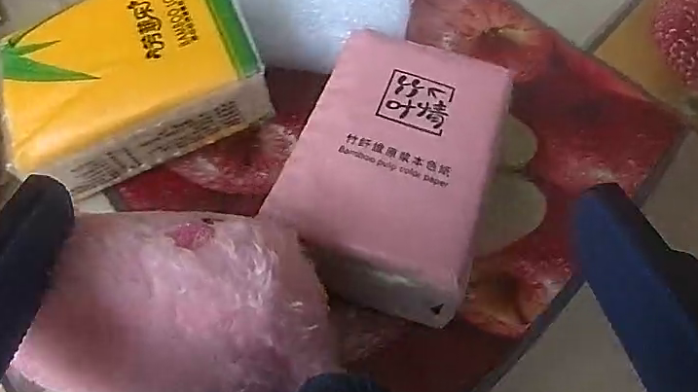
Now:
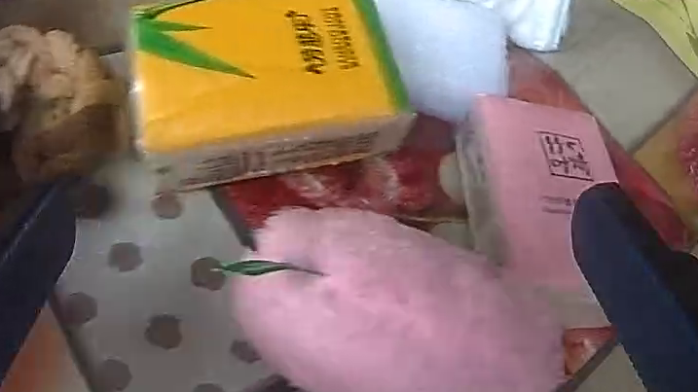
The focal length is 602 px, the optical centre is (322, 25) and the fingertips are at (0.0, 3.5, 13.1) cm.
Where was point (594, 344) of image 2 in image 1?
[556, 284]
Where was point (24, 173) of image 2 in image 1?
out of view
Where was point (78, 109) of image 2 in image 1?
out of view
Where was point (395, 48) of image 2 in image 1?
[245, 10]
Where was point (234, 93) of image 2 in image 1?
[83, 98]
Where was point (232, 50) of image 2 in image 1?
[78, 56]
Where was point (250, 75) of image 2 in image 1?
[94, 76]
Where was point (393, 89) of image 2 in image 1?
[237, 53]
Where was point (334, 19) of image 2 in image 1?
out of view
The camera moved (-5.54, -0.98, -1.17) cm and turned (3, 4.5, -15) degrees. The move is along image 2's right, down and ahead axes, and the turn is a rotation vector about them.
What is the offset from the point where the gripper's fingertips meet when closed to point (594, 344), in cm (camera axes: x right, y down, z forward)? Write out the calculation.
In image 1: (556, 284)
Lens distortion: too large to triangulate
Estimated depth ≈ 15.9 cm
Right of the camera ≈ 8.7 cm
Down from the camera ≈ 10.3 cm
Offset = (right, down, depth) - fingertips = (8.7, 10.3, 15.9) - (0.0, 3.5, 13.1) = (8.7, 6.8, 2.8) cm
Between the fingers? no
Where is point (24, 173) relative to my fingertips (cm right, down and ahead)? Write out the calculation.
In image 1: out of view, so can't triangulate
Estimated depth ≈ 13.7 cm
Right of the camera ≈ -7.6 cm
Down from the camera ≈ 3.8 cm
Offset = (right, down, depth) - fingertips = (-7.6, 3.8, 13.7) - (0.0, 3.5, 13.1) = (-7.6, 0.3, 0.6) cm
Between the fingers? no
